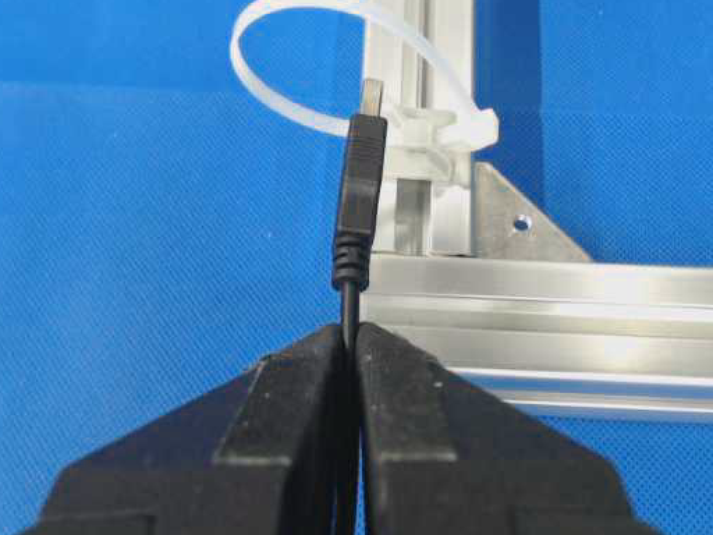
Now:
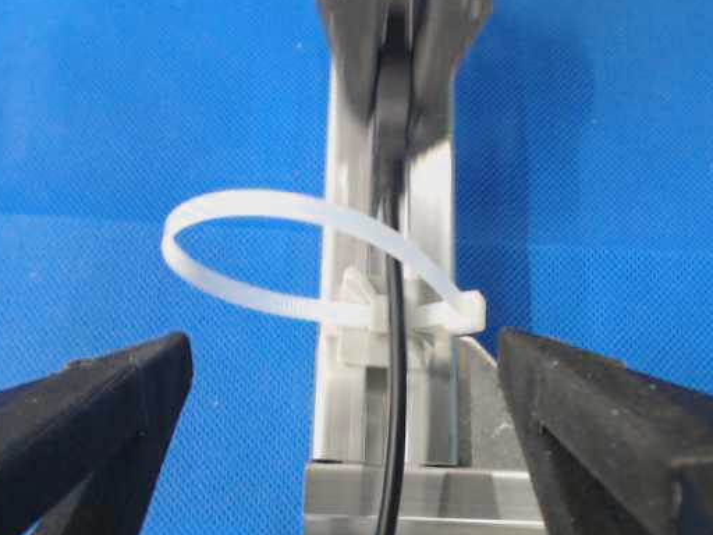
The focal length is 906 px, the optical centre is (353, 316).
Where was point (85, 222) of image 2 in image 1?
[160, 93]
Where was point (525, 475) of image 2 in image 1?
[535, 266]
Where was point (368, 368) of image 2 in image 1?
[399, 179]
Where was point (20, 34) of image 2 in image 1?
out of view
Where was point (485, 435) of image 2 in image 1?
[499, 237]
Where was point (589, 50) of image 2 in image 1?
out of view
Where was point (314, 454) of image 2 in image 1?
hidden
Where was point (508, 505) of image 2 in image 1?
[518, 287]
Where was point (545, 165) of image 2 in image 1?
[557, 47]
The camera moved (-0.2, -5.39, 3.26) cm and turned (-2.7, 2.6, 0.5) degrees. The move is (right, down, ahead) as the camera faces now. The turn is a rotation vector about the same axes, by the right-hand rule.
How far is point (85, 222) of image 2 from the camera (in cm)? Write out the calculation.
In image 1: (160, 93)
Lens distortion: small
With the camera's turn undone = (160, 93) rotated by (2.7, -2.6, -0.5) degrees = (112, 46)
Disparity in y = 46 − 222 = -176 px
Pixels from centre = 46 − 316 = -270 px
Depth = (focal length × move down − pixels from centre × move ahead) ÷ disparity = (906 × (-5.39) − (-270) × 3.26) ÷ (-176) = (-4883.34 − (-880.2)) ÷ (-176) = -4003.14 ÷ (-176) = 22.7 cm
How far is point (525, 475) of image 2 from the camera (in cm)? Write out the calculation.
In image 1: (535, 266)
Lens distortion: small
With the camera's turn undone = (535, 266) rotated by (2.7, -2.6, -0.5) degrees = (493, 222)
Disparity in y = 222 − 475 = -253 px
Pixels from centre = 222 − 316 = -94 px
Depth = (focal length × move down − pixels from centre × move ahead) ÷ disparity = (906 × (-5.39) − (-94) × 3.26) ÷ (-253) = (-4883.34 − (-306.44)) ÷ (-253) = -4576.9 ÷ (-253) = 18.1 cm
